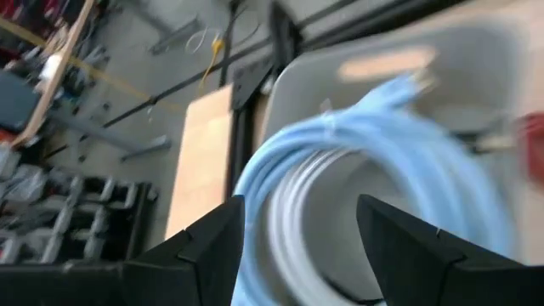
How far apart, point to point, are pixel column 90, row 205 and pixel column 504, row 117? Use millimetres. Just about 1871 mm.
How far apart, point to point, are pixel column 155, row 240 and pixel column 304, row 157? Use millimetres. Just about 1773 mm.
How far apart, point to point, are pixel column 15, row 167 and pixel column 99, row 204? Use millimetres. Just about 426 mm.
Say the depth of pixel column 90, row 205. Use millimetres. That's 1570 mm.
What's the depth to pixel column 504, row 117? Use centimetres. The camera is 17.0 cm from pixel column 504, row 117.
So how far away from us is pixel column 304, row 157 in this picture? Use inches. It's about 6.5 in away.
